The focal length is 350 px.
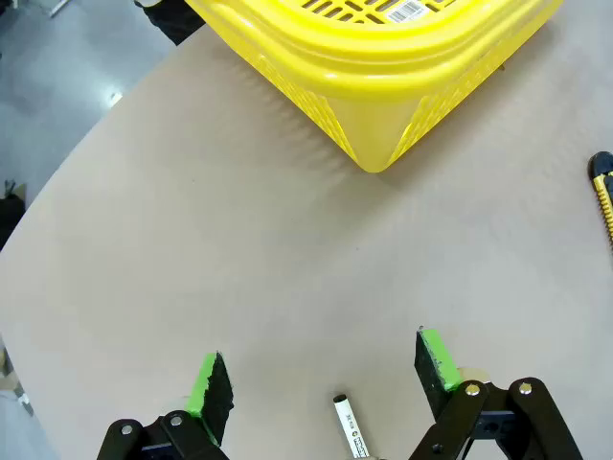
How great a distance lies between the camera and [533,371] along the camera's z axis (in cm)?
20.8

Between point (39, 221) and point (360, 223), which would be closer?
point (360, 223)

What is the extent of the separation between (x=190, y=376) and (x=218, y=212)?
134 mm

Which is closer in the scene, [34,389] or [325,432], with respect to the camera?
[325,432]

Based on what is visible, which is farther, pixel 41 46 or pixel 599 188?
pixel 41 46

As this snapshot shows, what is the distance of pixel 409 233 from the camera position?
0.240 m

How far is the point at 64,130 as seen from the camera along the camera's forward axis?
1481 mm

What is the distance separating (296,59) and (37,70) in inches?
101.85

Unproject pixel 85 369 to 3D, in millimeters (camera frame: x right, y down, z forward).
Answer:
(-211, 131, 269)

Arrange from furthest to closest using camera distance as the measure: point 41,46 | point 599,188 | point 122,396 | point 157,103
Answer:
point 41,46, point 157,103, point 122,396, point 599,188

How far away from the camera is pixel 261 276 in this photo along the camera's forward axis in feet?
0.832

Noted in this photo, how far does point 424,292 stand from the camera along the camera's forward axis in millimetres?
233

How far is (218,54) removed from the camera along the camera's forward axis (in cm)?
28.9

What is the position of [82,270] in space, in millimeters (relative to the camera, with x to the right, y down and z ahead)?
(-212, 36, 283)

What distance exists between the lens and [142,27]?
1.503 m

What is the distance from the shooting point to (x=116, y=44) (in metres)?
1.517

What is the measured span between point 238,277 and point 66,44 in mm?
2385

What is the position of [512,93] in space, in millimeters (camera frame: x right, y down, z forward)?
(177, -119, 240)

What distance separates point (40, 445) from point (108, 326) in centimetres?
22.4

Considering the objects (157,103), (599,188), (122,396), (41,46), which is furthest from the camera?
(41,46)

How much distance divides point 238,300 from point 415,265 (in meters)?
0.132

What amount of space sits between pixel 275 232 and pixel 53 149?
186.3cm

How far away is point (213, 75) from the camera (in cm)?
28.7
